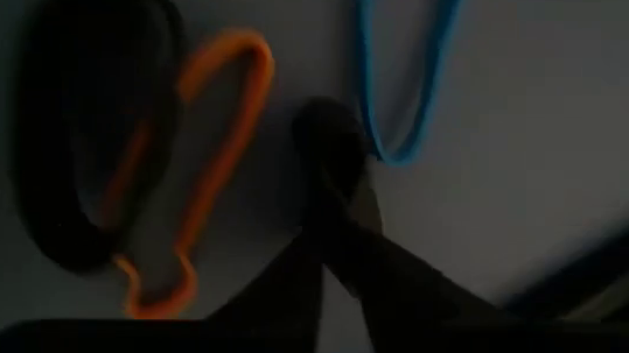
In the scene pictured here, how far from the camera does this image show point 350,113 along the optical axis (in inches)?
4.04

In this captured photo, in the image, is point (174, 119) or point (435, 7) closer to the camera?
point (174, 119)

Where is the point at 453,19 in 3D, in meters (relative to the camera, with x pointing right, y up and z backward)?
(0.037, 0.042, -0.102)

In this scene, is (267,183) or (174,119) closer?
(174,119)

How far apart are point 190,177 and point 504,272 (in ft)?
0.461

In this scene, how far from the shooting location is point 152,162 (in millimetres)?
81

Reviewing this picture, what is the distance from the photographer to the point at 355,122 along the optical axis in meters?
0.101

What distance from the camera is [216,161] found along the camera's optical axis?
3.67 inches

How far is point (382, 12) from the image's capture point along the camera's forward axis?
0.312 ft

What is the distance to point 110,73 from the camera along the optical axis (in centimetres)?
7.5

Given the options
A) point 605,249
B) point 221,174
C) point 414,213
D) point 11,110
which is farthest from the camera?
point 605,249

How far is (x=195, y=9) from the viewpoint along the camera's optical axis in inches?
3.10

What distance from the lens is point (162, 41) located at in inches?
3.00

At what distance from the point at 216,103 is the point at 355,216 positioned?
1.73 inches

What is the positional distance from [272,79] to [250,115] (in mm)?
10

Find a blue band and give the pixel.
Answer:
(403,70)

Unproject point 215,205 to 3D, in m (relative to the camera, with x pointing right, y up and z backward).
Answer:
(-0.026, -0.008, -0.099)

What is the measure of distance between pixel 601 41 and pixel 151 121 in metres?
0.149
